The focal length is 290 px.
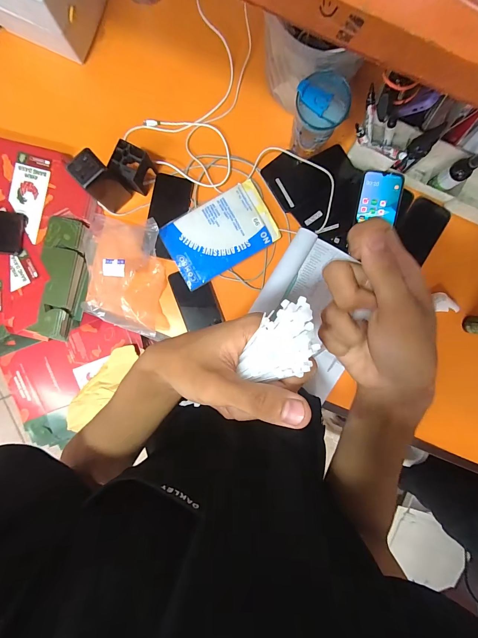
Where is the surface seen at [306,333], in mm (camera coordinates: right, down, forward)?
(38, 8, 163)

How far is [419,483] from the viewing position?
3.055ft

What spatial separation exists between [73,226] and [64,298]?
5.58 inches

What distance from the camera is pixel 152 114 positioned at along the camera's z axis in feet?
2.253

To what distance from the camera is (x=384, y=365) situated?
21.0cm

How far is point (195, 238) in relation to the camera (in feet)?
1.941

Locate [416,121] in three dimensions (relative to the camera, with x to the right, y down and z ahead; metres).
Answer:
(0.324, -0.360, 0.531)

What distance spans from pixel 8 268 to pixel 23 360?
0.298 metres

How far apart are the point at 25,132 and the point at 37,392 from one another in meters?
0.606

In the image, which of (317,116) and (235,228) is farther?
(235,228)

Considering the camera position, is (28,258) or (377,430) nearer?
(377,430)

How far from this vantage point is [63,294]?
1.898ft

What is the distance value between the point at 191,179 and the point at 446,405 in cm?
83.1

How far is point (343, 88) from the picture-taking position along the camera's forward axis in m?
0.452

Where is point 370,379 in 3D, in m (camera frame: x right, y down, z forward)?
(0.103, 0.047, 0.228)

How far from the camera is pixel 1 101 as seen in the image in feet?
1.878

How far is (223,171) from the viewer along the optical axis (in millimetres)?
607

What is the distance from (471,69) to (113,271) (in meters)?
0.526

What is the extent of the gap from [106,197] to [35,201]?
0.427 feet

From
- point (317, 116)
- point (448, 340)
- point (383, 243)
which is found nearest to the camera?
point (383, 243)

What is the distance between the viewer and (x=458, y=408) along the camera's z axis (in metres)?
0.735

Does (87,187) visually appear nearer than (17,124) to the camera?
Yes

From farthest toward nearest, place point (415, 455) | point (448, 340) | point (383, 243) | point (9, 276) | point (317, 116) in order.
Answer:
point (415, 455), point (448, 340), point (9, 276), point (317, 116), point (383, 243)
